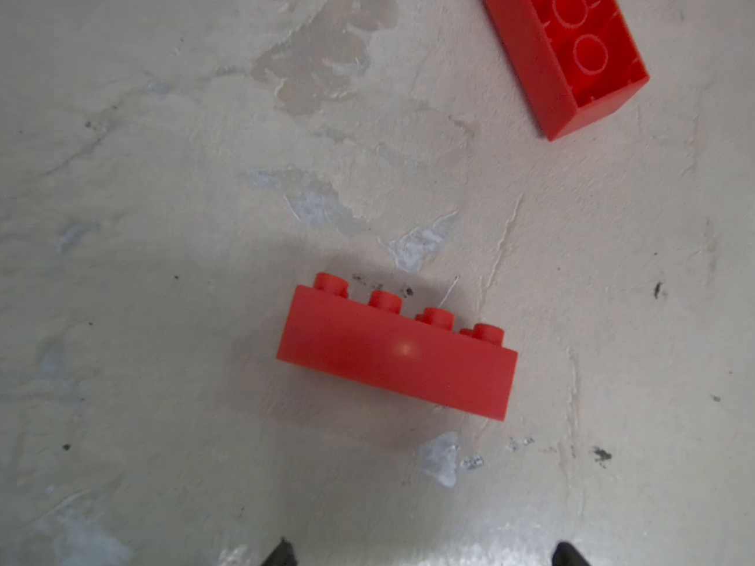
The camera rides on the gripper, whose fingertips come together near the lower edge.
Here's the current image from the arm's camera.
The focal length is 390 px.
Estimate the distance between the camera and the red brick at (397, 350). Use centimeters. Estimated at 10cm.
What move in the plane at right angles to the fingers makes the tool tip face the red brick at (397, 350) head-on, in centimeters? You'd go 1cm to the left and 4cm up.
